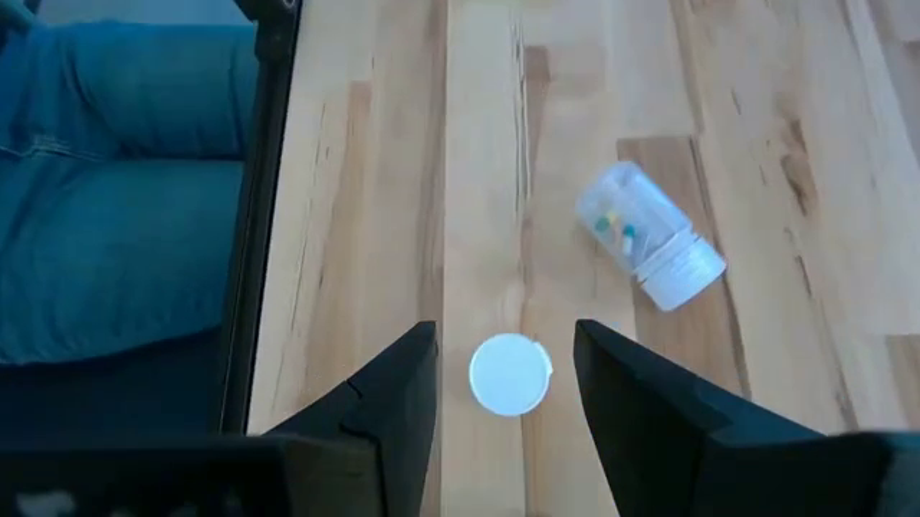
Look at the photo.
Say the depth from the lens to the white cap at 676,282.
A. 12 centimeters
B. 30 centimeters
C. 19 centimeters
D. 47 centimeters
C.
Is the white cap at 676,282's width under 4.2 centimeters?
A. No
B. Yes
B.
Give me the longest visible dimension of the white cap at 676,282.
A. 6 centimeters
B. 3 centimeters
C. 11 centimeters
B.
